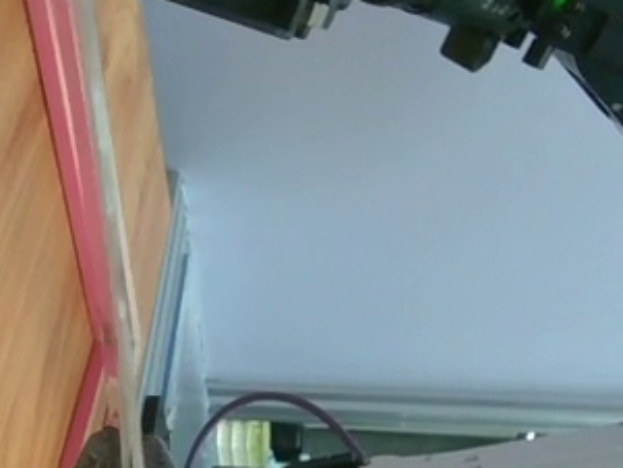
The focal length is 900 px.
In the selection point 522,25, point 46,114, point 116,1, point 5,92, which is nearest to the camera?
point 5,92

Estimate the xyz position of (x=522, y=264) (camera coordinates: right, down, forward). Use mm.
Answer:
(177, 28, 823)

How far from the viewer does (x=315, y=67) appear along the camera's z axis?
2.231 feet

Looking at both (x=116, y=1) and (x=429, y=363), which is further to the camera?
(x=429, y=363)

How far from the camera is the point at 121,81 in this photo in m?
0.503

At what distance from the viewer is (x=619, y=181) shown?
76.0 cm

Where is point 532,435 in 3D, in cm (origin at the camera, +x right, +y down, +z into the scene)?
(21.8, 20.5, 94.0)

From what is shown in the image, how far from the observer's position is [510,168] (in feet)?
2.460

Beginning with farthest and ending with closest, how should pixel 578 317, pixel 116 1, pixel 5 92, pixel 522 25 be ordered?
pixel 578 317
pixel 116 1
pixel 522 25
pixel 5 92

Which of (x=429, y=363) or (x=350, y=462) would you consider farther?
(x=429, y=363)

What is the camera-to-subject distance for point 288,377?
92.6 cm

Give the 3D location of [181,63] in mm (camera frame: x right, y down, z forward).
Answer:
(-98, -125, 673)

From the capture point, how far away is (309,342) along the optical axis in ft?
2.923

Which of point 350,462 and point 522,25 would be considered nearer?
point 522,25

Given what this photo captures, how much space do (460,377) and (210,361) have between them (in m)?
0.249

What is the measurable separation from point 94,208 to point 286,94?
0.307 m

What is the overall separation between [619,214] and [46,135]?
547 millimetres

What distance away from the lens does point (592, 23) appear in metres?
0.422

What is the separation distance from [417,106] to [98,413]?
39.2 cm

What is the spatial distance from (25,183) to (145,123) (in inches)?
9.70

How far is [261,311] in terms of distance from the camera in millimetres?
864

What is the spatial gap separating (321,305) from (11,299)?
554 millimetres

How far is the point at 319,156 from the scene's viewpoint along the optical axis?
2.425ft
